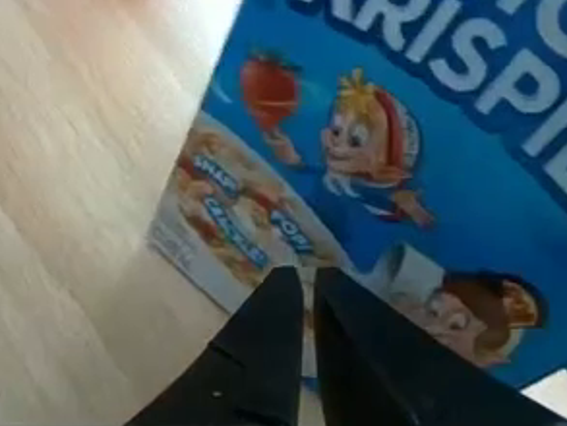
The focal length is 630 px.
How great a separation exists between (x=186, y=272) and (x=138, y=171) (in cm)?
3.0

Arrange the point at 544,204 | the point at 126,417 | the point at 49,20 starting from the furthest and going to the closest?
1. the point at 49,20
2. the point at 126,417
3. the point at 544,204

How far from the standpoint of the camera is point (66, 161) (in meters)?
0.147

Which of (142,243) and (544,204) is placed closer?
(544,204)

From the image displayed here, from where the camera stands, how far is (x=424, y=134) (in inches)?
3.38

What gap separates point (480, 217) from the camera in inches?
3.43

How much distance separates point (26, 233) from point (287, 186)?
0.203 ft

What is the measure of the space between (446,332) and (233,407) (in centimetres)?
5.0

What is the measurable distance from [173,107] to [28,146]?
1.59 inches

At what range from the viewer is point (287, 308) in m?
0.088

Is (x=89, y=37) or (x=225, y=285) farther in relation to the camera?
(x=89, y=37)

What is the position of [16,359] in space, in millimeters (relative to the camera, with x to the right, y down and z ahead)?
(-50, 28, 118)

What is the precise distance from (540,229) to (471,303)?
0.057 ft

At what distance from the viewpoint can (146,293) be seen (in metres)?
0.135

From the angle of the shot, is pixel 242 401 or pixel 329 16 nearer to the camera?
pixel 242 401

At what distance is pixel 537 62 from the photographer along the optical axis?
7.3 cm

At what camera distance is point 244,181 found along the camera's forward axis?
0.112 meters

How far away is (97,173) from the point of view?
14.8 cm

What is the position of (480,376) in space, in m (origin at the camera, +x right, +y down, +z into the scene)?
(0.021, 0.018, 0.069)

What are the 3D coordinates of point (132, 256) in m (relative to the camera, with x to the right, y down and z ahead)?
(-0.034, 0.010, 0.139)

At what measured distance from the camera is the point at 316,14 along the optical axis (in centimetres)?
8.6

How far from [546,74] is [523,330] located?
3.8 centimetres

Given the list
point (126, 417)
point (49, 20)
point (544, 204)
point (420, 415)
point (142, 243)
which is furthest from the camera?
point (49, 20)
